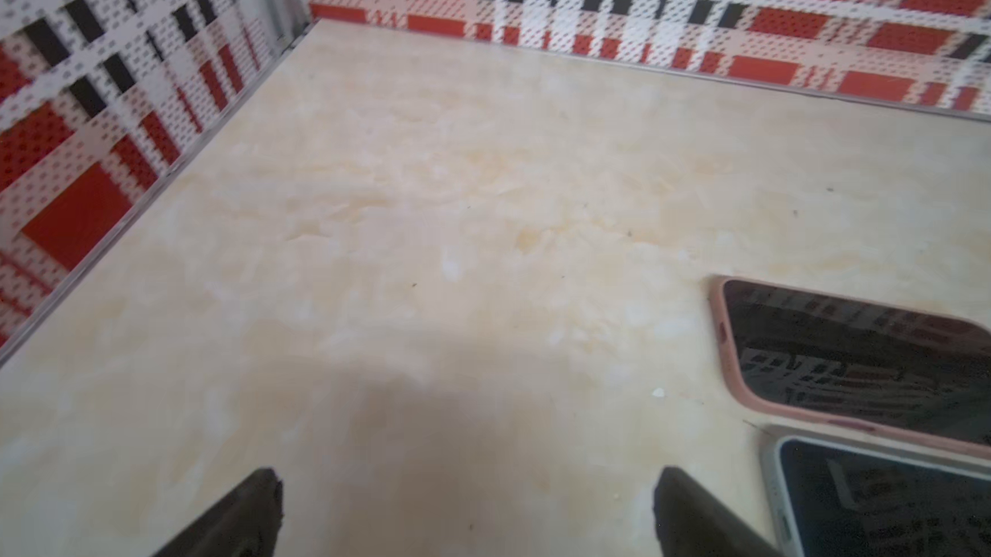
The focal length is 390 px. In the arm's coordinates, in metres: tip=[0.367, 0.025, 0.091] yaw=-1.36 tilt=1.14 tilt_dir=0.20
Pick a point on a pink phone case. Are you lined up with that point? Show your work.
Pink phone case: pixel (727, 343)
Spot straight below the gripper: (458, 539)
Offset right in the picture: about 0.143 m
Offset up in the picture: about 0.080 m
Picture right, in the arm's axes = (cos(yaw), sin(yaw)) = (cos(-1.36), sin(-1.36)) = (0.209, -0.978)
Picture up, in the arm's axes = (-sin(yaw), cos(yaw)) = (0.978, 0.209)
Move = offset right * picture right + offset up * picture up = 0.143 * (0.209, -0.978) + 0.080 * (0.978, 0.209) = (0.108, -0.123) m
Goal = tip + move = (0.367, 0.025) + (0.108, -0.123) = (0.475, -0.098) m
Distance to move = sqrt(0.108^2 + (-0.123)^2) = 0.164 m
Lined up (within 0.02 m)? 0.164 >= 0.02, so no
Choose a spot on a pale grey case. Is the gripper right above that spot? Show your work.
Pale grey case: pixel (771, 486)
Spot straight below the gripper: (458, 539)
Offset right in the picture: about 0.138 m
Offset up in the picture: about 0.016 m
Picture right, in the arm's axes = (cos(yaw), sin(yaw)) = (cos(-1.36), sin(-1.36)) = (0.209, -0.978)
Picture up, in the arm's axes = (-sin(yaw), cos(yaw)) = (0.978, 0.209)
Move = offset right * picture right + offset up * picture up = 0.138 * (0.209, -0.978) + 0.016 * (0.978, 0.209) = (0.044, -0.132) m
Goal = tip + move = (0.367, 0.025) + (0.044, -0.132) = (0.411, -0.107) m
Distance to move = sqrt(0.044^2 + (-0.132)^2) = 0.139 m
Lined up (within 0.02 m)? 0.139 >= 0.02, so no
